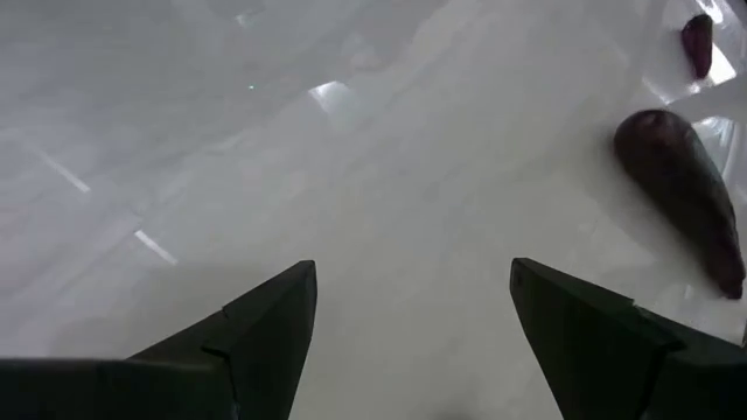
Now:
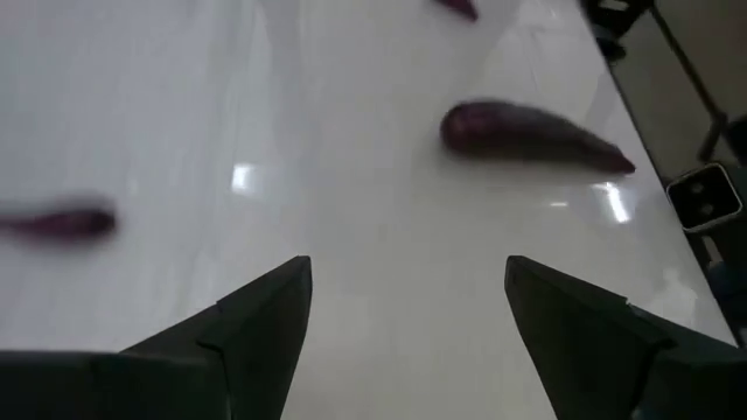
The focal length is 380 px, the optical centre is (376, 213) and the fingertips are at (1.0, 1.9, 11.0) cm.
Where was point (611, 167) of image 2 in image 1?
[720, 279]
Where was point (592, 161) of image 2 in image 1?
[712, 256]
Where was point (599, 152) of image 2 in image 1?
[730, 249]
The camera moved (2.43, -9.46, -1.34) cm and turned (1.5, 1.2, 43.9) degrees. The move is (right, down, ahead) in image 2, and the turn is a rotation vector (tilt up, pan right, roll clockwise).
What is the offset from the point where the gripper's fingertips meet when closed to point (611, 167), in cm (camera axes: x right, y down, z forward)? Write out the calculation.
Same point in image 1: (720, 279)
Lens distortion: small
Without the rotation = (720, 279) rotated by (-1.5, -1.2, -43.9) degrees = (660, 38)
Parallax in y = 38 - 167 = -129 px
Pixels from centre = 38 - 213 = -175 px
Depth = (focal length × move down - pixels from centre × move ahead) / parallax = (380 × (-9.46) - (-175) × (-1.34)) / (-129) = (-3594.8 - 234.5) / (-129) = -3829.3 / (-129) = 29.7 cm
Right of the camera ≈ 18.6 cm
Down from the camera ≈ -3.7 cm
From the fingertips = (right, down, depth) - fingertips = (18.6, -3.7, 29.7) - (1.0, 1.9, 11.0) = (17.6, -5.6, 18.7) cm
Between the fingers? no
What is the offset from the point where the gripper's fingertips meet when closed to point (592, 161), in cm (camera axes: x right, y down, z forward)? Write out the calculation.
Same point in image 1: (712, 256)
Lens distortion: small
Without the rotation = (712, 256) rotated by (-1.5, -1.2, -43.9) degrees = (638, 27)
Parallax in y = 27 - 161 = -134 px
Pixels from centre = 27 - 213 = -186 px
Depth = (focal length × move down - pixels from centre × move ahead) / parallax = (380 × (-9.46) - (-186) × (-1.34)) / (-134) = (-3594.8 - 249.24) / (-134) = -3844.04 / (-134) = 28.7 cm
Right of the camera ≈ 16.5 cm
Down from the camera ≈ -4.0 cm
From the fingertips = (right, down, depth) - fingertips = (16.5, -4.0, 28.7) - (1.0, 1.9, 11.0) = (15.5, -5.9, 17.7) cm
Between the fingers? no
